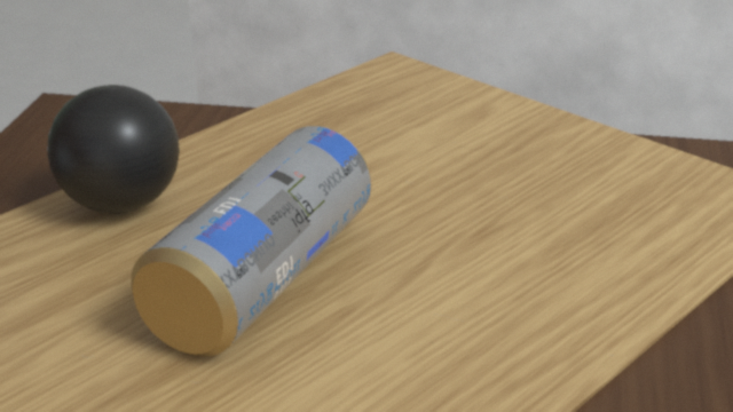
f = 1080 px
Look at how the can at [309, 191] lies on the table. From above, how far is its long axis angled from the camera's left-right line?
64°
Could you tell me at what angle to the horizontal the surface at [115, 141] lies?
57°
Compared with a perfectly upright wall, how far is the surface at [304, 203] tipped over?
40°
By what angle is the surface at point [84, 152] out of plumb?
25°
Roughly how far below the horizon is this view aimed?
30°
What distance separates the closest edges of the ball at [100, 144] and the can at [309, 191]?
0.045m
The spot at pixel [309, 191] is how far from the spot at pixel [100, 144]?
0.111m
